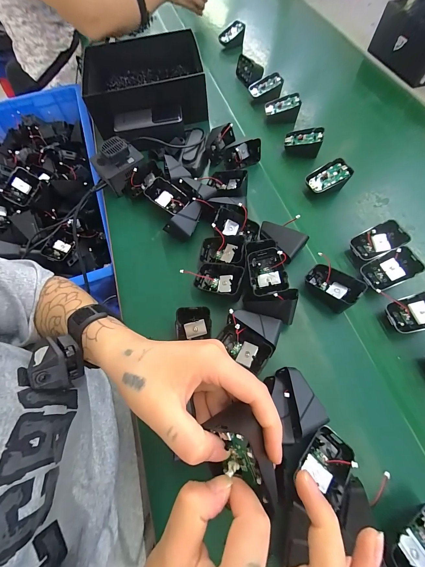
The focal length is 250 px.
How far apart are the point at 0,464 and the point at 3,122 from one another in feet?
2.91

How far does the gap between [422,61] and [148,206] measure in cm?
66.8

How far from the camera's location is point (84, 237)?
1.699ft

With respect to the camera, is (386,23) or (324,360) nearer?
(324,360)

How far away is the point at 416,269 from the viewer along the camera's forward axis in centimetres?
33.1

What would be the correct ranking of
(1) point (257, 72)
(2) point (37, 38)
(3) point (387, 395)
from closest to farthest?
(3) point (387, 395) < (1) point (257, 72) < (2) point (37, 38)

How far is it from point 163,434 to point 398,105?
2.601ft

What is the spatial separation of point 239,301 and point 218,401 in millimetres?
171

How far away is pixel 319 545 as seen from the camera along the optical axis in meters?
0.13

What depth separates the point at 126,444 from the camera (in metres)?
0.32

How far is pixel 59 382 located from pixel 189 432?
139 millimetres

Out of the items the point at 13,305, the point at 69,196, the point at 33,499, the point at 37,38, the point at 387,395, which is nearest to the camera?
the point at 33,499

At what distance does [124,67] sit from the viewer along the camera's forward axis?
589 mm

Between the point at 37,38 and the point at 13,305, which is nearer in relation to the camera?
the point at 13,305

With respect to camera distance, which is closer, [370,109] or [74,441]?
[74,441]

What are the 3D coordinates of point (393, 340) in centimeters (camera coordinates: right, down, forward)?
(24.5, 7.6, 33.5)

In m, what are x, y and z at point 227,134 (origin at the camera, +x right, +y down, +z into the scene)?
(0.028, -0.281, 0.467)

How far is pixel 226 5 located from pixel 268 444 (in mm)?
1499

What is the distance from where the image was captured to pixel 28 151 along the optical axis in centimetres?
58.1

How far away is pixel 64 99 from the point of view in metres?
0.70

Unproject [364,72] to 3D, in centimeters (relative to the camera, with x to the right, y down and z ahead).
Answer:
(37.9, -52.9, 61.8)

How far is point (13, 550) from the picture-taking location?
0.17 metres

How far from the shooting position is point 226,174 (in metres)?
0.43
